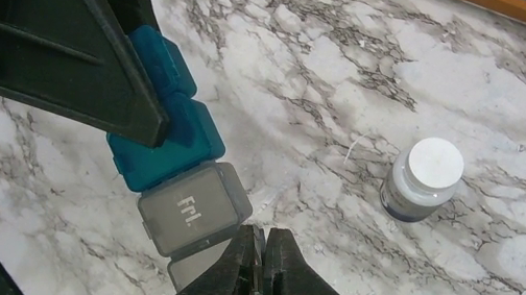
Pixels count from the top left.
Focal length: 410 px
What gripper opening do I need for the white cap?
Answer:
About 3.7 cm across.
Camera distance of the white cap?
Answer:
Estimated at 28.7 cm.
